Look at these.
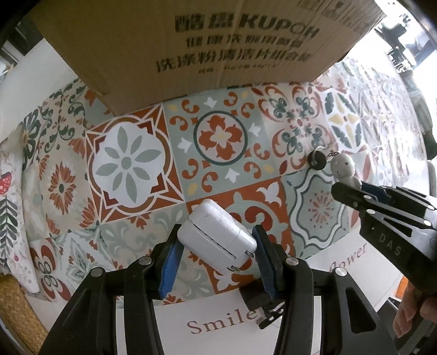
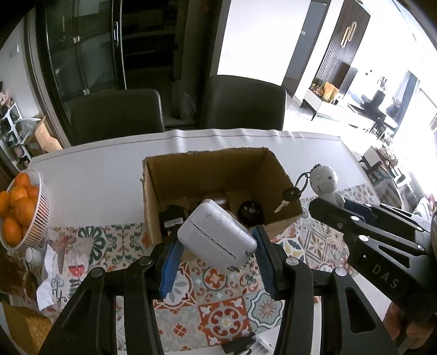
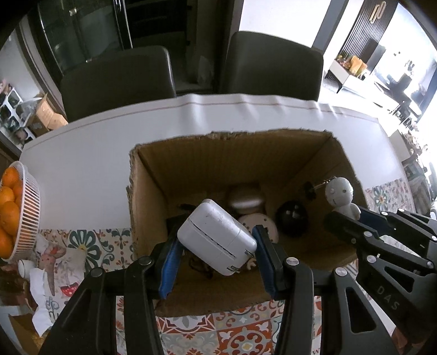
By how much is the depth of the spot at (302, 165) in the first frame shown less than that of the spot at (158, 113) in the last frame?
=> 0.195 metres.
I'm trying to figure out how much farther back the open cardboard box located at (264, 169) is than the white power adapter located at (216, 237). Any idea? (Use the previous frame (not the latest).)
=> About 0.257 metres.
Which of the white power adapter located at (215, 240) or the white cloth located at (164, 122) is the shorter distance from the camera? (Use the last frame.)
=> The white power adapter.
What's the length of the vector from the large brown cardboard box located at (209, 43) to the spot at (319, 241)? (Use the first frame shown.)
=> About 0.220 metres.
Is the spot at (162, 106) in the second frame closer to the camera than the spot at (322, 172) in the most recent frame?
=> No.
